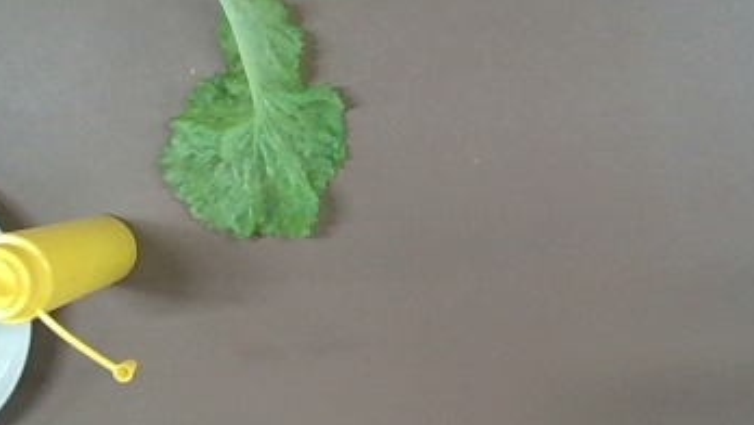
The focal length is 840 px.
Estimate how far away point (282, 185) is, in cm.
54.9
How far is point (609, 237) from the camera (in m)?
0.553
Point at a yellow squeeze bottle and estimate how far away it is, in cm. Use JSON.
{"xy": [20, 276], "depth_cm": 41.8}
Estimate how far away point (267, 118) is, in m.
0.536
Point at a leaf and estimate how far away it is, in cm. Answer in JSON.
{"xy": [254, 150], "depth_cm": 54.1}
